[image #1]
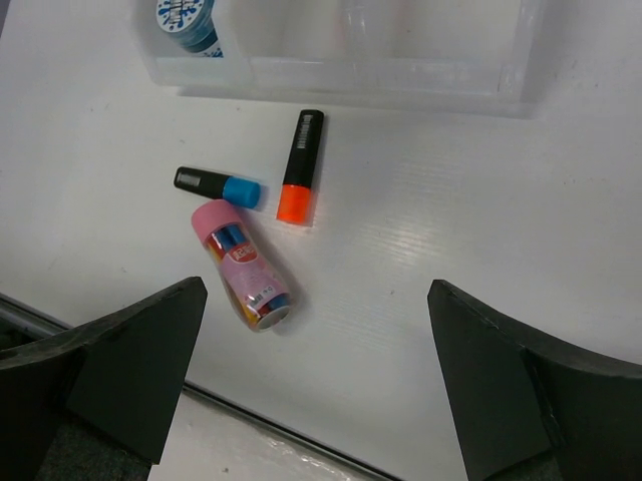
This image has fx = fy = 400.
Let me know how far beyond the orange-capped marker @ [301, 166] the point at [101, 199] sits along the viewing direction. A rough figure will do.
12cm
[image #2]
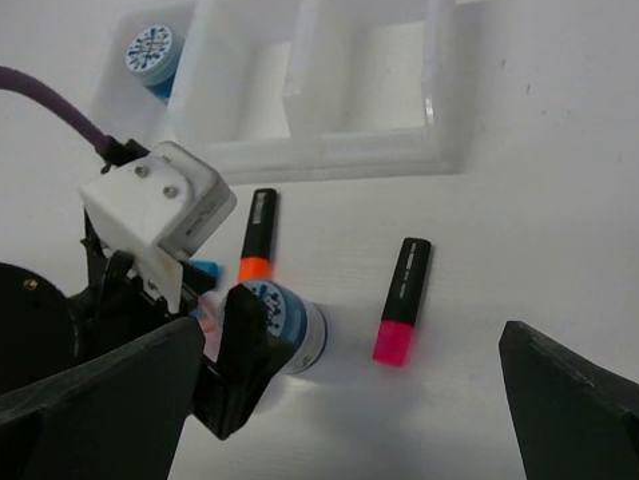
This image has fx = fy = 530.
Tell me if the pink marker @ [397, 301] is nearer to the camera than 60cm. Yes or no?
yes
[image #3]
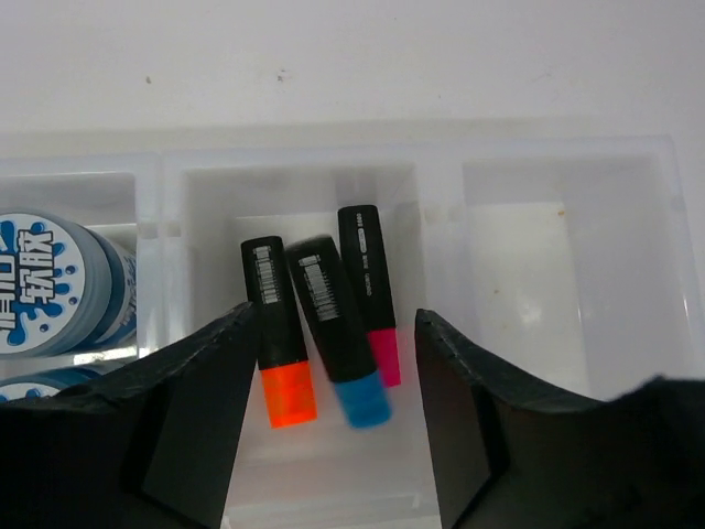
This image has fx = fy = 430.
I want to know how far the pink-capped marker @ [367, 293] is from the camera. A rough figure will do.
24cm
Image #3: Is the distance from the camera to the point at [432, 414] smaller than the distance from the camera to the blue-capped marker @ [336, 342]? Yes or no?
yes
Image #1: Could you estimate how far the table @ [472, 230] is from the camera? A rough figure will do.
30cm
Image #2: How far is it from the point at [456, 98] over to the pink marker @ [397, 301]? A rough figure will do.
20cm
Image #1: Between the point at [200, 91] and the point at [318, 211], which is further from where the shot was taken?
the point at [200, 91]
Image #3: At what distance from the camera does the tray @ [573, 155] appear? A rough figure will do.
20cm
